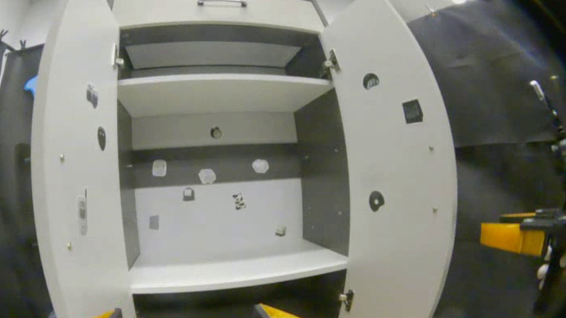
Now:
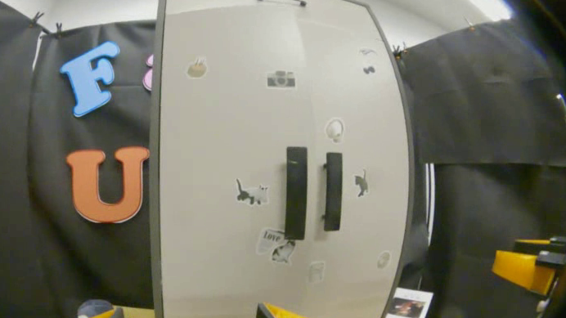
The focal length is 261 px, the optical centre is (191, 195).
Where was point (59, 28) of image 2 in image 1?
[23, 45]
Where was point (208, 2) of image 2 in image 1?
[150, 14]
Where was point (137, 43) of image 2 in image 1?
hidden
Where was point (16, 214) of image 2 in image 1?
out of view
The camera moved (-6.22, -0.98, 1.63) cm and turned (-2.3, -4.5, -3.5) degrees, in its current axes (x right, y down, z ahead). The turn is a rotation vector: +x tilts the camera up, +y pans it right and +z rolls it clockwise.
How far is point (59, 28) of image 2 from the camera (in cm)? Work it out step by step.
Match in image 1: (23, 45)
Lens distortion: too large to triangulate
Depth by eye ≈ 82.1 cm
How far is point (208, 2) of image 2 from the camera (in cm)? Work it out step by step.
Match in image 1: (150, 14)
Lens distortion: too large to triangulate
Depth by eye ≈ 39.2 cm
